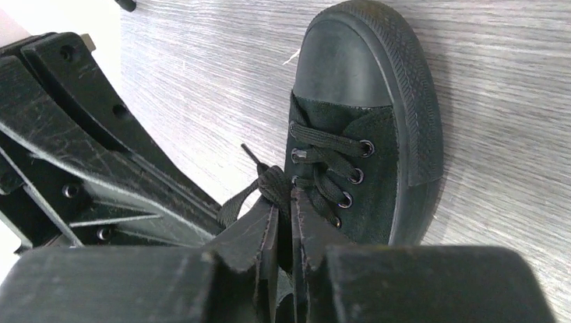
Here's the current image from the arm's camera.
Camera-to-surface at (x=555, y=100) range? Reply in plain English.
The depth is 5.4 inches.
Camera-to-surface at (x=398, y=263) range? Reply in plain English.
The depth is 1.3 inches.
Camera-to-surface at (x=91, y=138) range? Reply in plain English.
The depth is 5.7 inches.
